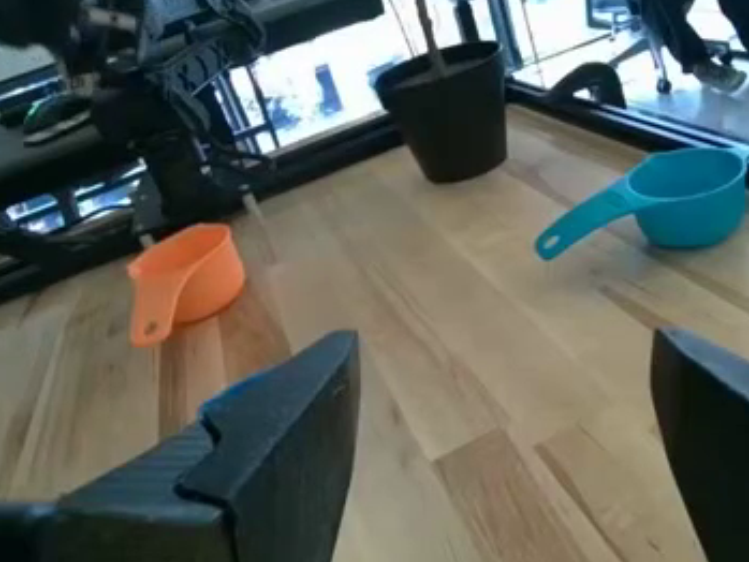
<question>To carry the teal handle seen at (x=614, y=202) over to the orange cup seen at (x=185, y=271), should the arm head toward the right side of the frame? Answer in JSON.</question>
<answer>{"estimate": "no"}</answer>
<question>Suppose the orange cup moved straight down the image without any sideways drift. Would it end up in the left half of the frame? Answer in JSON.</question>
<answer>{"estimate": "yes"}</answer>
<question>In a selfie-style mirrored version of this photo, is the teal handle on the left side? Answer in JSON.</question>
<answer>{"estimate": "yes"}</answer>
